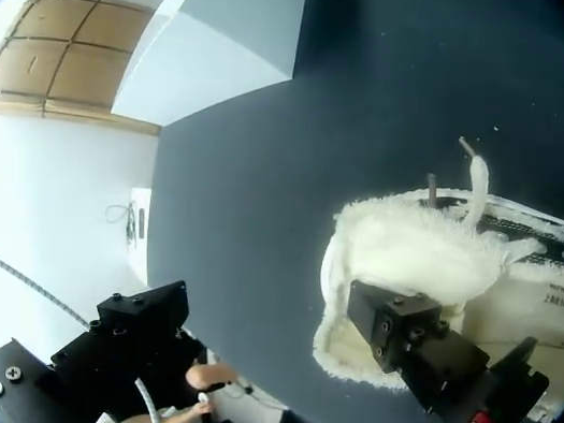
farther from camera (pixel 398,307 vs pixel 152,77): pixel 152,77
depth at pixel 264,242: 9 in
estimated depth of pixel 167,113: 14 in
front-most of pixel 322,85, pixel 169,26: pixel 169,26
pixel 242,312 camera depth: 9 in
